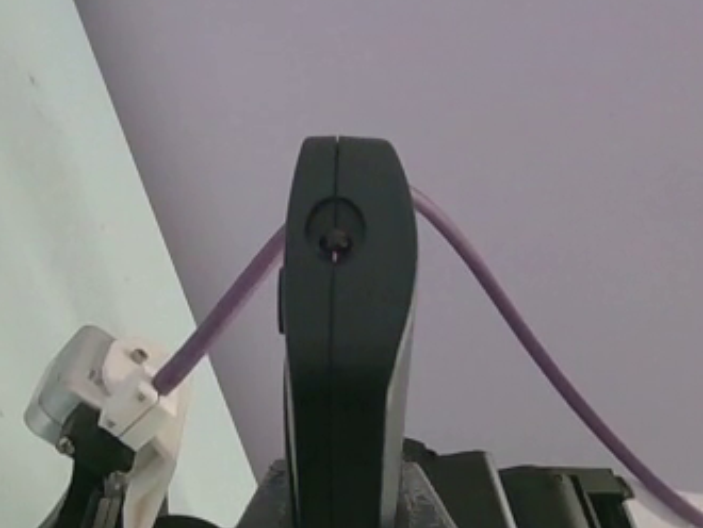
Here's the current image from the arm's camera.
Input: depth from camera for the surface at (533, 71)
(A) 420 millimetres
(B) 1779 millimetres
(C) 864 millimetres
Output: (C) 864 millimetres
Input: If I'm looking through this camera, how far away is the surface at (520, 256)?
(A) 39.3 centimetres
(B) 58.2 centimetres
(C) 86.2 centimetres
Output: (C) 86.2 centimetres
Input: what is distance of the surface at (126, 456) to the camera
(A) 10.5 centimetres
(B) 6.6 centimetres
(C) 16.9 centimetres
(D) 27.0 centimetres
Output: (D) 27.0 centimetres
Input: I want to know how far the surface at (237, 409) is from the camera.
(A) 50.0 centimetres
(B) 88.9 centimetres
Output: (B) 88.9 centimetres
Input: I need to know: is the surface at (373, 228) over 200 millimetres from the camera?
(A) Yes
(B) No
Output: (B) No
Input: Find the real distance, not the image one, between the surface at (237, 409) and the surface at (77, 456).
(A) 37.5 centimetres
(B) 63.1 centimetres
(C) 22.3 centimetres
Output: (B) 63.1 centimetres
